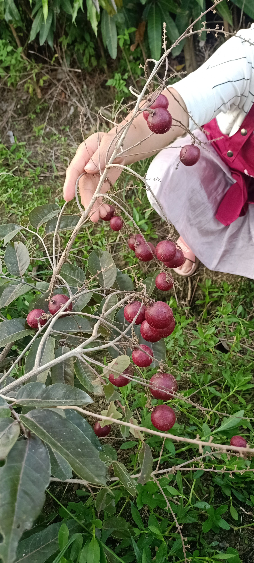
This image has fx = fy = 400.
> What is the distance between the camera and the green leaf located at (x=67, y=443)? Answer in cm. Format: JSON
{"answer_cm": 43.3}
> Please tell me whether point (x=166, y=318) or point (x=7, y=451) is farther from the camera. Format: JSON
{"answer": "point (x=166, y=318)"}
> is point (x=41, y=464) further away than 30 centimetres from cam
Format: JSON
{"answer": true}
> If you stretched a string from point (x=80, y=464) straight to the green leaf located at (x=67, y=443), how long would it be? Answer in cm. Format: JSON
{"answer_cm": 2.6}
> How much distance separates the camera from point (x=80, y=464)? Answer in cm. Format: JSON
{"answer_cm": 42.1}
